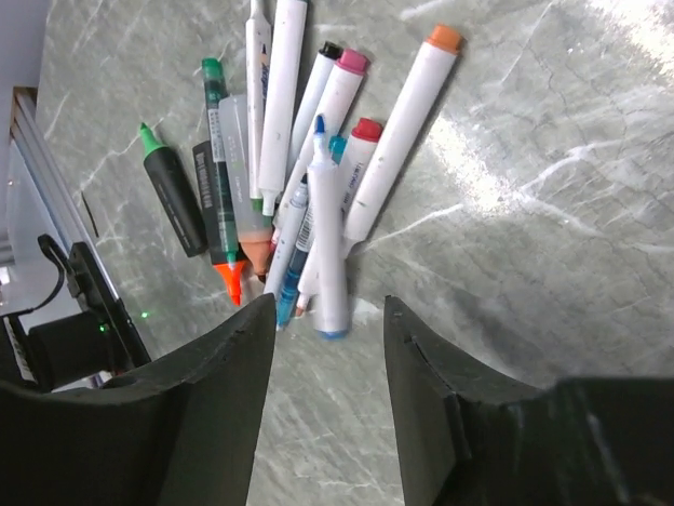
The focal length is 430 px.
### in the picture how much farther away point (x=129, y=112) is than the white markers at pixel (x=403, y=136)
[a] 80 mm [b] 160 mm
[b] 160 mm

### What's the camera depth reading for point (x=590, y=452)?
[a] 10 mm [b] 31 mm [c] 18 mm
[b] 31 mm

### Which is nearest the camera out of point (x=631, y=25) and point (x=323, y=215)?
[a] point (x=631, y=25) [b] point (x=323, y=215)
[a] point (x=631, y=25)

